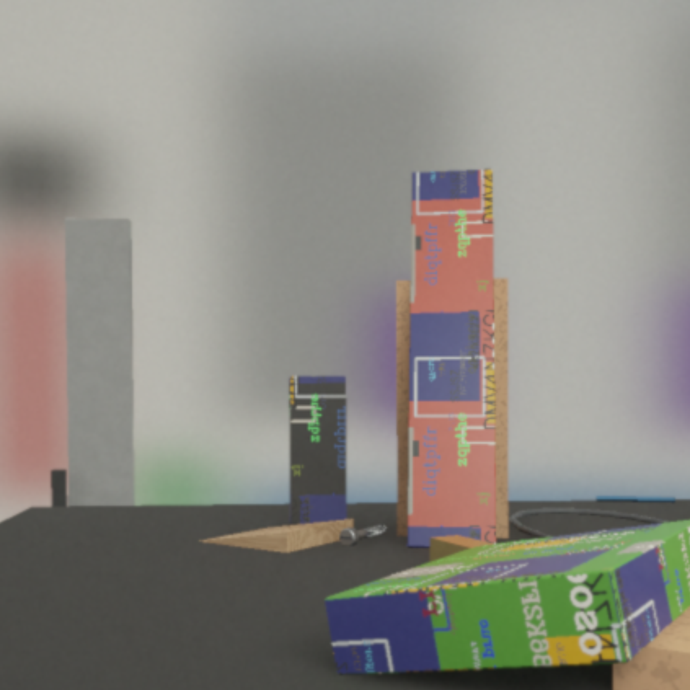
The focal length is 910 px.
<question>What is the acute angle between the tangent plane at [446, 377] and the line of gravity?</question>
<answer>15°</answer>
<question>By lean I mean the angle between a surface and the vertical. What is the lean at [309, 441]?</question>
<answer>0°</answer>
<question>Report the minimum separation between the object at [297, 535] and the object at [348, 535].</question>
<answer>0.010 m</answer>
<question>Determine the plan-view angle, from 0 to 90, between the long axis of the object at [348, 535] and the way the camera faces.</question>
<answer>33°</answer>
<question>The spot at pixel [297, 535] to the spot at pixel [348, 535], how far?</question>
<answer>0.027 m</answer>
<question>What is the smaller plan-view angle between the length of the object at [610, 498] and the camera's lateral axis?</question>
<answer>11°</answer>
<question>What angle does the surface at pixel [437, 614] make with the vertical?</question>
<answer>0°</answer>
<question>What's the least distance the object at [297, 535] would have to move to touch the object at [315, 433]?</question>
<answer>0.004 m</answer>
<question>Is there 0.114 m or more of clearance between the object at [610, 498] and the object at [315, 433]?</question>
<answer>Yep</answer>
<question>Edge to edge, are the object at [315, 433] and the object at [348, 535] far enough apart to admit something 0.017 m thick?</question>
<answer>Yep</answer>
